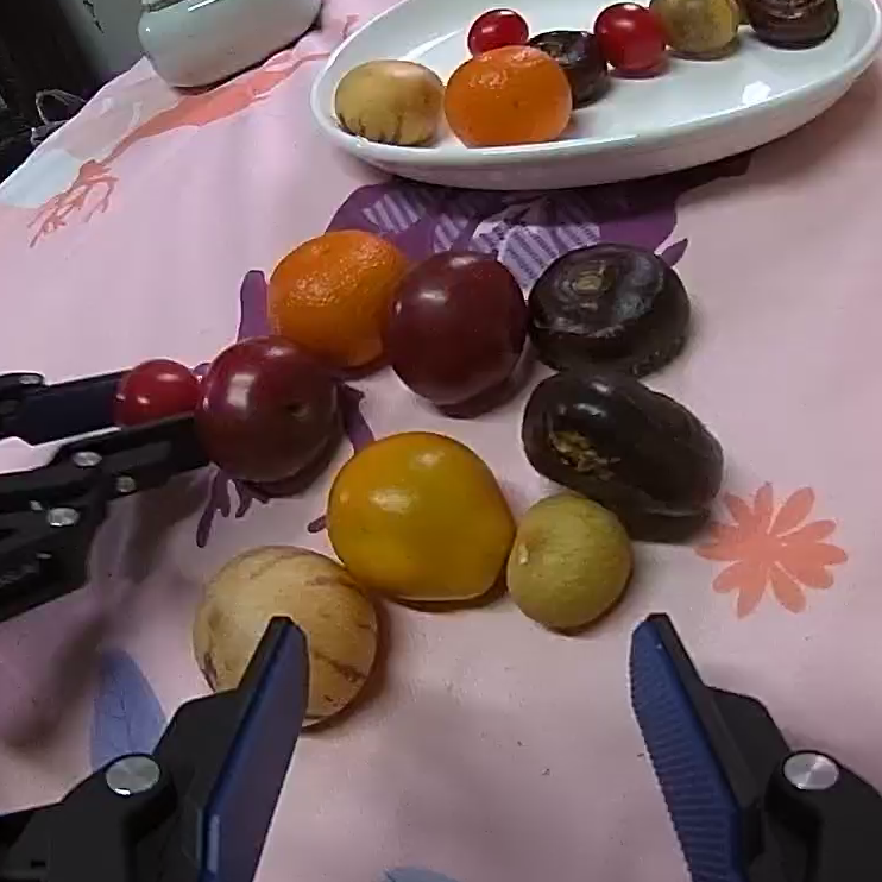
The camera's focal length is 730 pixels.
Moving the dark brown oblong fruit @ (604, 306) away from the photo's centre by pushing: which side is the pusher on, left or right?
left
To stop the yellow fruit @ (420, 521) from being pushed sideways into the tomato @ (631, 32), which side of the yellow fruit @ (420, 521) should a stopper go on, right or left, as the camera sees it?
right
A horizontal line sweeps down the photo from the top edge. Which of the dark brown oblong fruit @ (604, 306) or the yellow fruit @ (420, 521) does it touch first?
the dark brown oblong fruit
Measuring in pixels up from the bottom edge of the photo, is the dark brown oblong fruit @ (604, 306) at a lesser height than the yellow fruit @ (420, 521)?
no
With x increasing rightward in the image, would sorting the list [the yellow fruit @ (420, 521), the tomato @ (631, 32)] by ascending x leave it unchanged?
yes
